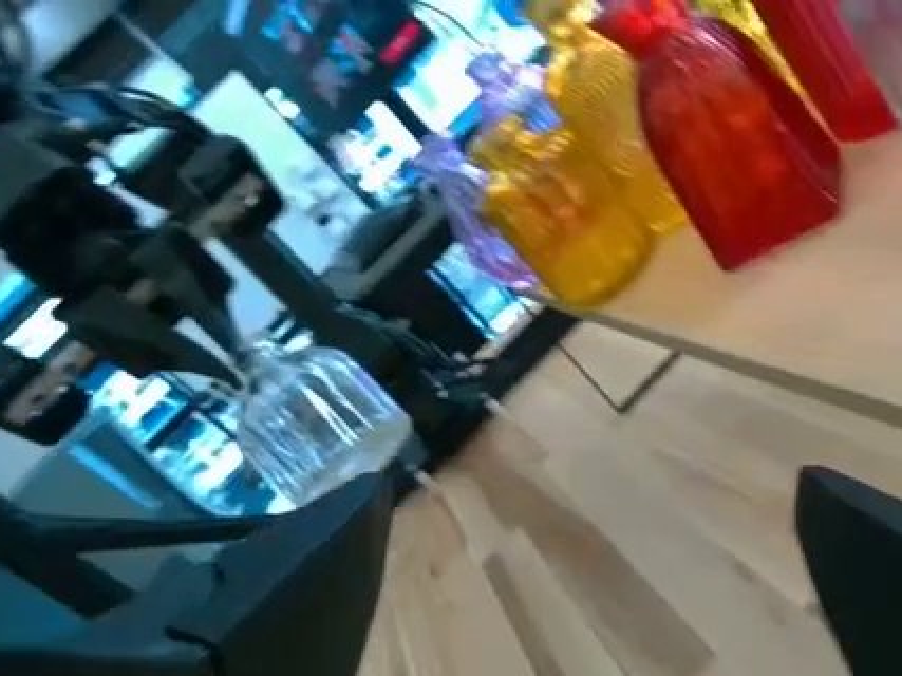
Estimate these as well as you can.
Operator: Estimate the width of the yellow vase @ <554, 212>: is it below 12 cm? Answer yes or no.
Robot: yes
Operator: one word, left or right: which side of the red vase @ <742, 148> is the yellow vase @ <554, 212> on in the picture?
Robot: left
